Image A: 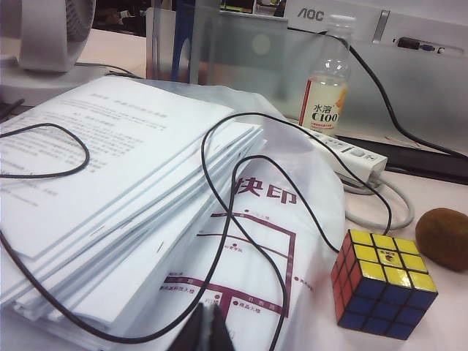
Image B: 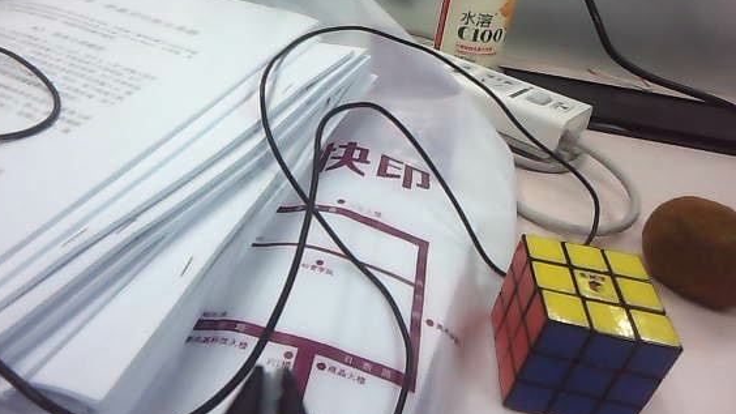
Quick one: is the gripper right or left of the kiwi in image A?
left
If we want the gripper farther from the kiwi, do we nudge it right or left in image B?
left
